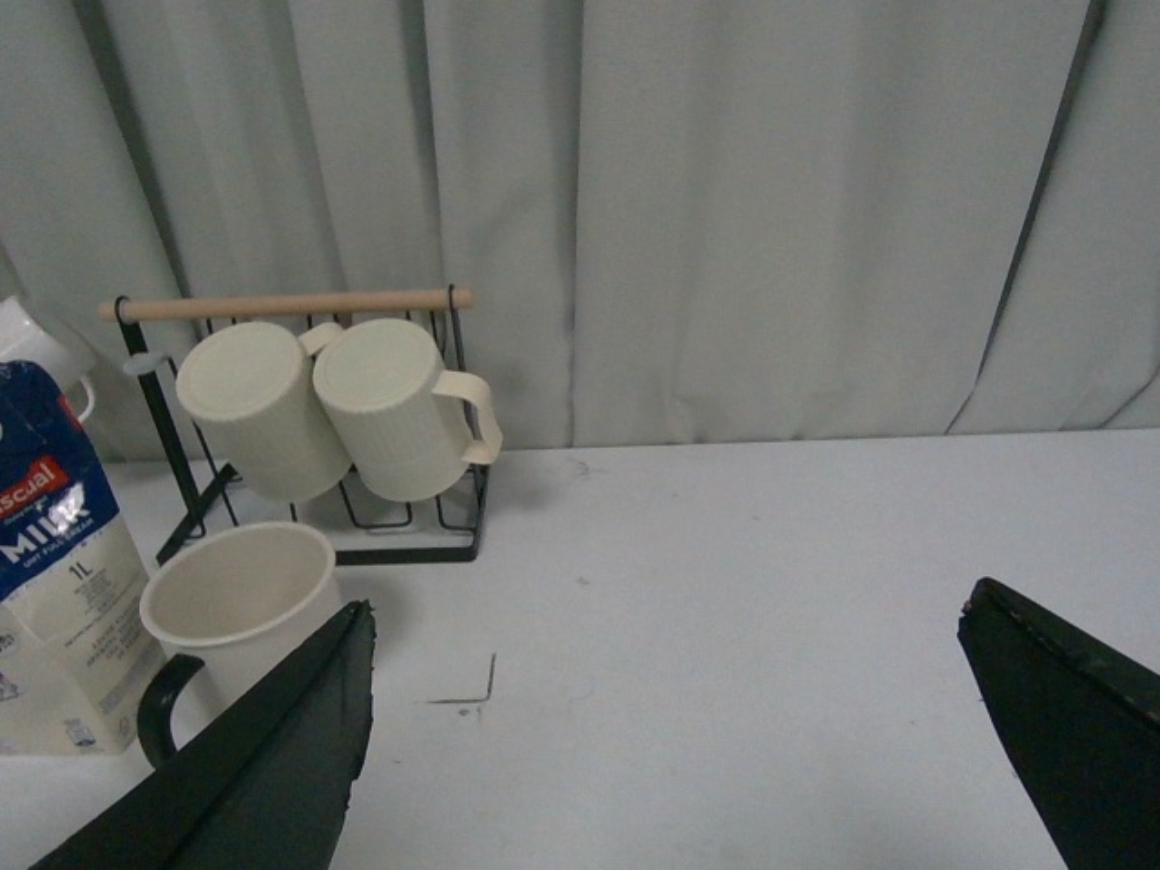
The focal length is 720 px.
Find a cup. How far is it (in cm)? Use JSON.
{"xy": [236, 606], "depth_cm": 41.8}
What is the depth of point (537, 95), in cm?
46.1
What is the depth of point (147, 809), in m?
0.064
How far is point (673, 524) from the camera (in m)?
0.548
